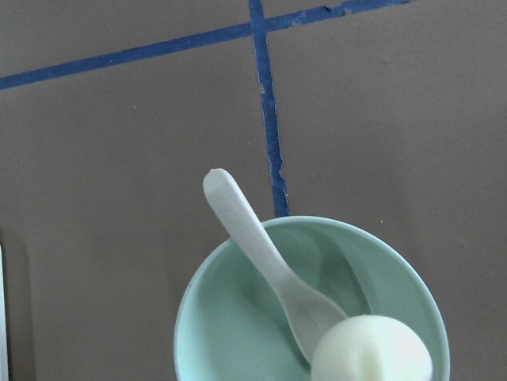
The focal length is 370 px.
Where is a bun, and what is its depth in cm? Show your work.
Location: (371, 350)
Opposite edges: (316, 348), (426, 348)
Apparent size = 426 - 316 = 110 px
Actual size ≈ 5.5 cm
Distance = focal length × actual size / apparent size = 370 × 5.5 / 110 = 18.5 cm
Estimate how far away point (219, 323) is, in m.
0.220
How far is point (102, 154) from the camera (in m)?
0.274
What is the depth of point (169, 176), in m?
0.263
